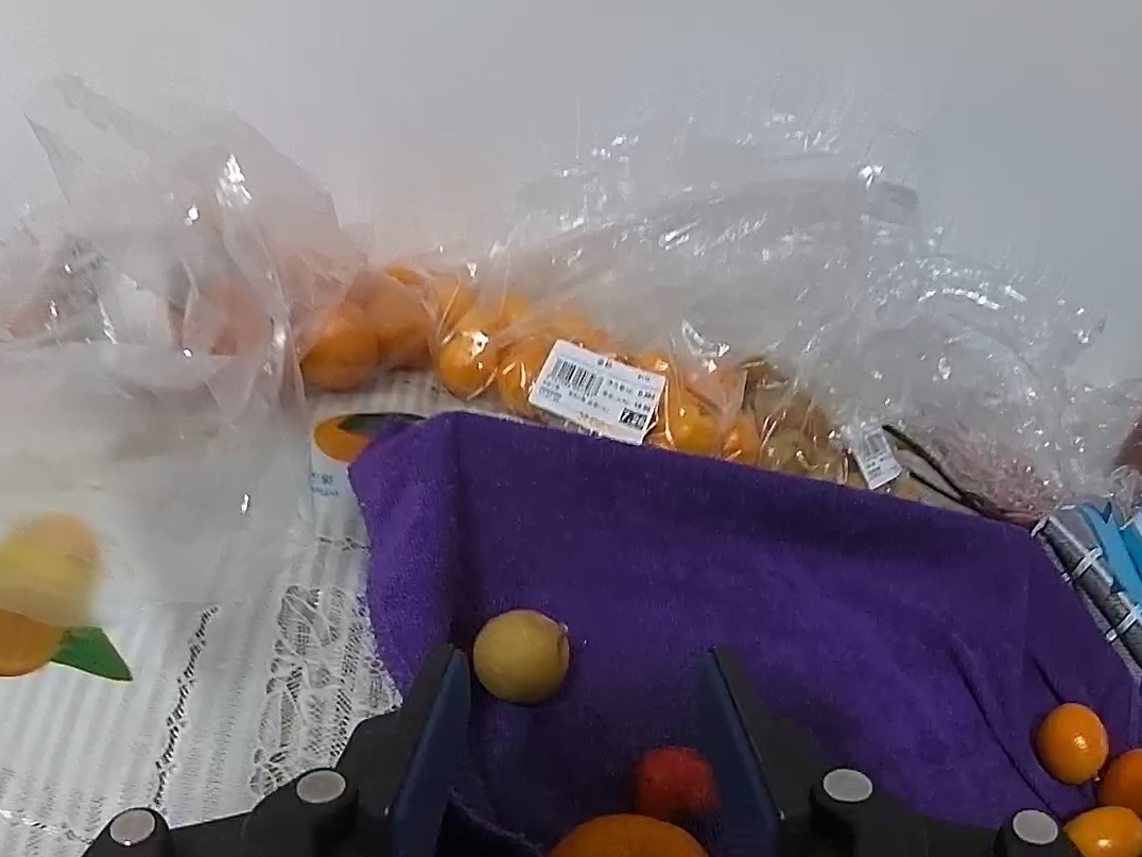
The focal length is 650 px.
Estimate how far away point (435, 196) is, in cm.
33.0
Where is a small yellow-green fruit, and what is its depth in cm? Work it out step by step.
Pixel: (519, 652)
Endpoints: (476, 641), (565, 671)
Size in the image = sqrt((565 - 476)**2 + (671 - 641)**2) = 94 px
Real size ~ 2.6 cm
Depth = focal length * real size / size in the image = 650 * 2.6 / 94 = 18.0 cm
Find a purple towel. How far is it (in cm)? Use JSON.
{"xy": [914, 633], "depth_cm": 26.1}
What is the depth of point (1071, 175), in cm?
36.1
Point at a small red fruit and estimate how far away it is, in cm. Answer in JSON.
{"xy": [673, 777], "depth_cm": 15.4}
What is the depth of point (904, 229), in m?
0.37
